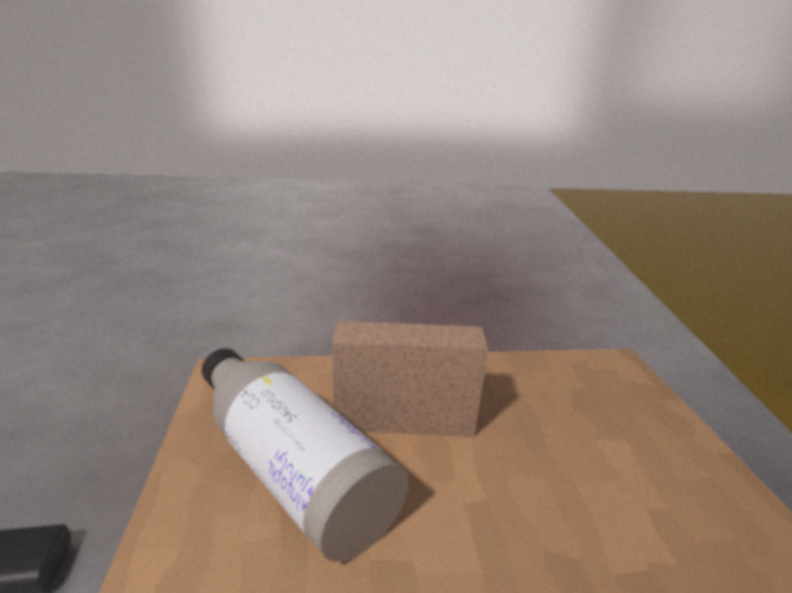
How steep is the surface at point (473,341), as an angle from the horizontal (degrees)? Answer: 1°
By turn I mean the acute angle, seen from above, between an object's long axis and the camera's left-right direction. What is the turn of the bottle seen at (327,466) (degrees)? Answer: 47°
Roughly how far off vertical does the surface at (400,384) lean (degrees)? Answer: 0°
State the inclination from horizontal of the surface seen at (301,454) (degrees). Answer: 33°
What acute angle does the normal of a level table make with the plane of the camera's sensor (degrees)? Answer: 26°
